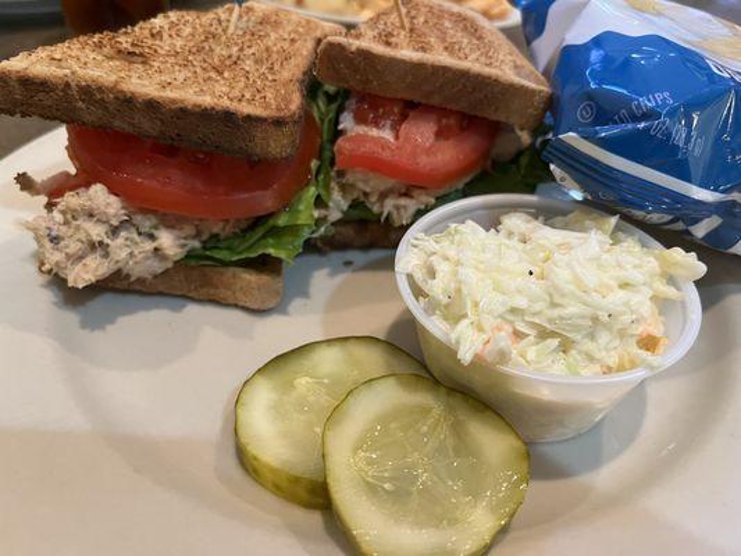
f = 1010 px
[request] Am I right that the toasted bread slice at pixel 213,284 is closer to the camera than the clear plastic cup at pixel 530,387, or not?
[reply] No.
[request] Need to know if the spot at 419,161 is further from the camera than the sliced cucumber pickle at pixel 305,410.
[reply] Yes.
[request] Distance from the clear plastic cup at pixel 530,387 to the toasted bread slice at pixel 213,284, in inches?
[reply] 3.8
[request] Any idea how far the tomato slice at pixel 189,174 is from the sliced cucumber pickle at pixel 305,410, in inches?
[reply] 2.8
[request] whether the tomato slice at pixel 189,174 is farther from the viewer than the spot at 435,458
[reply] Yes.
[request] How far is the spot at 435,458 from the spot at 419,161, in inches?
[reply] 3.6
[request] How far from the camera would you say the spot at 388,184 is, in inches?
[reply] 11.3
